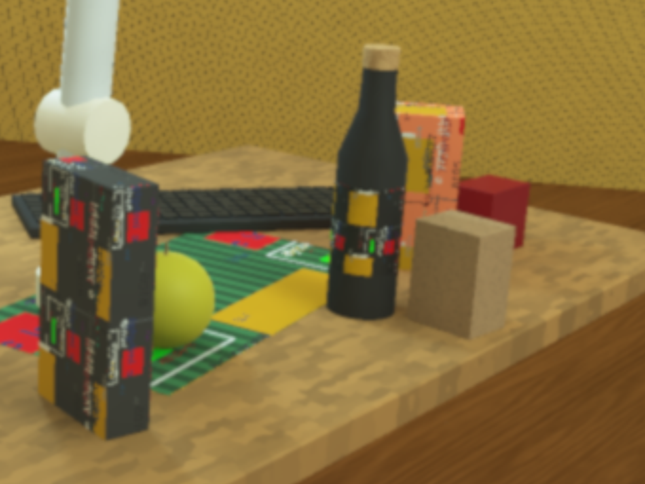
Query: The box seen at (97, 293) — depth? Tell me briefly.
Result: I'd estimate 0.808 m.
Query: The bottle seen at (368, 198) — depth? Tell me briefly.
Result: I'd estimate 1.065 m.
Query: The spot at pixel (367, 204) — depth? Tell me briefly.
Result: I'd estimate 1.067 m.
Query: The spot at pixel (319, 219) — depth? Tell me briefly.
Result: I'd estimate 1.356 m.
Query: The spot at pixel (471, 319) — depth? Tell me briefly.
Result: I'd estimate 1.066 m.
Query: The spot at pixel (528, 281) — depth? Tell me briefly.
Result: I'd estimate 1.242 m.
Query: Where along the depth axis is the spot at pixel (515, 190), counting from the camera? Tell me briefly.
Result: Estimated at 1.317 m.
Query: Which is closest to the camera between the spot at pixel (145, 369) and the spot at pixel (359, 173)? Tell me briefly.
Result: Pretty sure it's the spot at pixel (145, 369).
